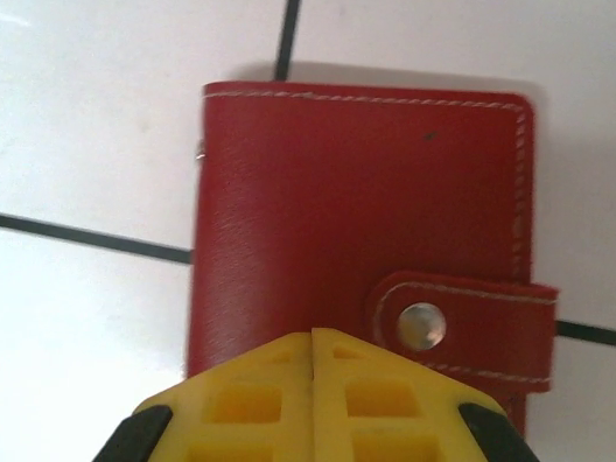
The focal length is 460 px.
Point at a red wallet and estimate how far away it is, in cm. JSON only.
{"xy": [357, 204], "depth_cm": 10.1}
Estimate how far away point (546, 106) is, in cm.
11.1
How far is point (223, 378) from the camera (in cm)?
7.2
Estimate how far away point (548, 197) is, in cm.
11.0
